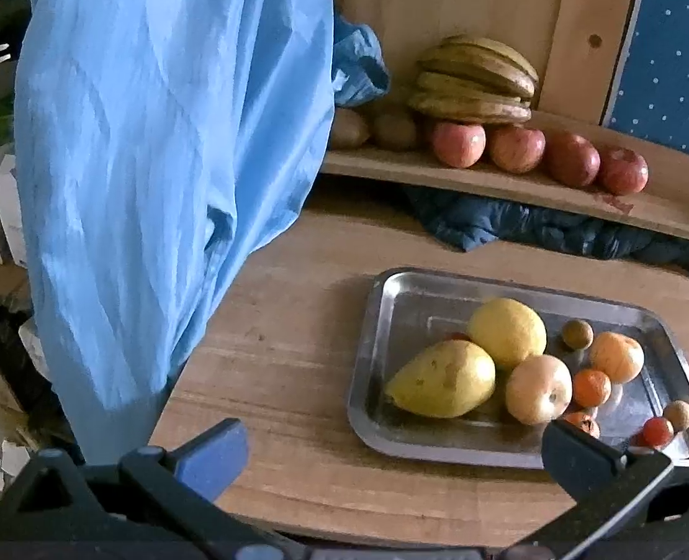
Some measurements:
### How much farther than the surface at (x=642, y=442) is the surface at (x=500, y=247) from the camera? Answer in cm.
21.8

